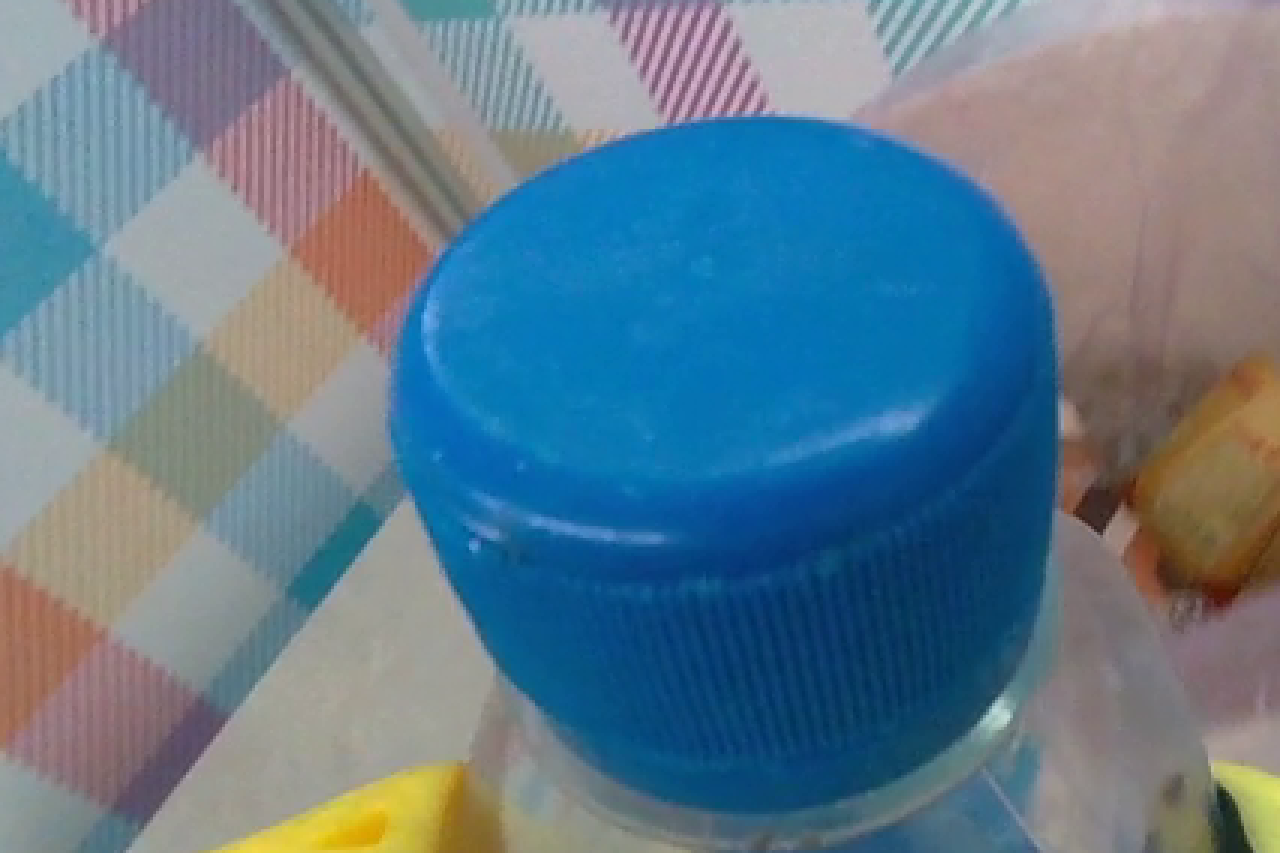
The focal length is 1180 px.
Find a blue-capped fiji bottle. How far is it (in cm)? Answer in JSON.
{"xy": [866, 821], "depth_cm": 6.9}
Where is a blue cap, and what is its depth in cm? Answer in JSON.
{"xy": [725, 394], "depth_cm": 6.1}
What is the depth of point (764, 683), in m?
0.06
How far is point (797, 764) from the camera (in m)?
0.07
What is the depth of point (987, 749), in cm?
7.2
